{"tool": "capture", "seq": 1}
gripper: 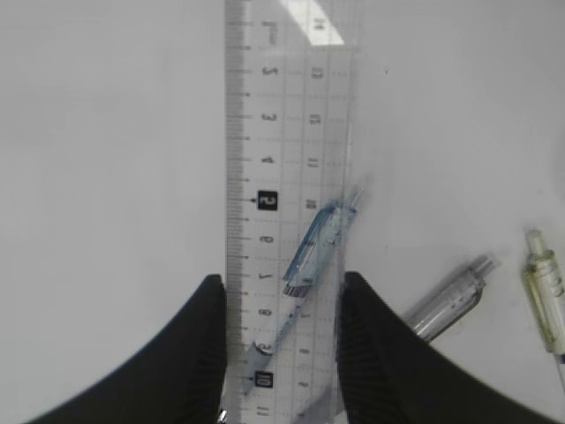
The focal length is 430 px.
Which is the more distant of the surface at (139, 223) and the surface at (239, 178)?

surface at (139, 223)

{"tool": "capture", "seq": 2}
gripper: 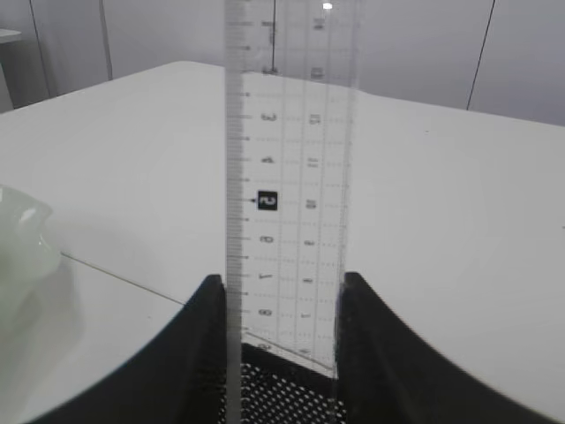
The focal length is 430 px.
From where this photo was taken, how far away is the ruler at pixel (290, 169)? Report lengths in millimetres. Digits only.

102

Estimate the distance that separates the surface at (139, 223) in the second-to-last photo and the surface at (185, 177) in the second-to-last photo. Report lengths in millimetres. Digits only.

36

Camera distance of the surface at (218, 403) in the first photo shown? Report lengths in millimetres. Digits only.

105

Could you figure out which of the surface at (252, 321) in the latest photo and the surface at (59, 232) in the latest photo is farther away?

surface at (59, 232) in the latest photo

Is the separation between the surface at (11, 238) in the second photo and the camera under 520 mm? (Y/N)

Y.

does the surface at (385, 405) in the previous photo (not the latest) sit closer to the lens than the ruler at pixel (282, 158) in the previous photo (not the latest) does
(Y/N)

Y.

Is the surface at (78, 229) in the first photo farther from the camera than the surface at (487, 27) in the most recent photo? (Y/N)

N.

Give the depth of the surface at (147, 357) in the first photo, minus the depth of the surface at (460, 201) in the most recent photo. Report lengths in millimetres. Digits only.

-374

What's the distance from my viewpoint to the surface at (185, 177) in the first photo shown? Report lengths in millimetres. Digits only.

226

